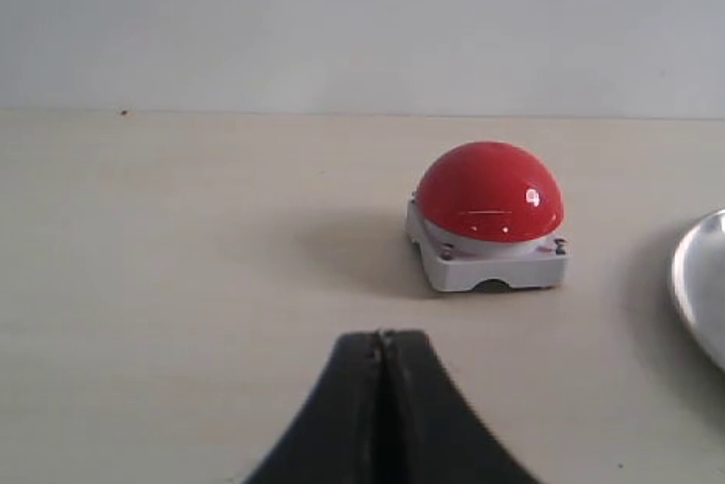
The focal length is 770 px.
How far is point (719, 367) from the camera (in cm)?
39.9
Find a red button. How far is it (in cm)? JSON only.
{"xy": [487, 190], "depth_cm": 45.6}
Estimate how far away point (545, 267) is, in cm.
46.3
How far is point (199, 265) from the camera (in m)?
0.492
